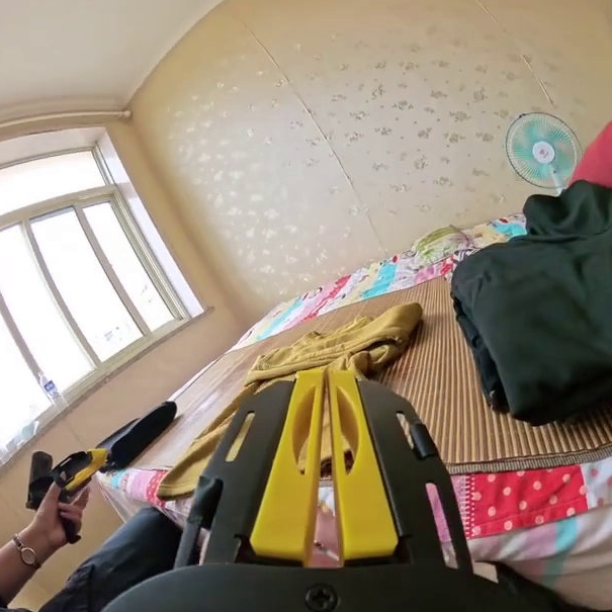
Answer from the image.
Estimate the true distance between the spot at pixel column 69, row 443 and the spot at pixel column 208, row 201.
2.43 m.
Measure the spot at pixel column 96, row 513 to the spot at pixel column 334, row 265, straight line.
2.59 m.
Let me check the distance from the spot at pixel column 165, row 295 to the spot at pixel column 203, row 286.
0.40 m.
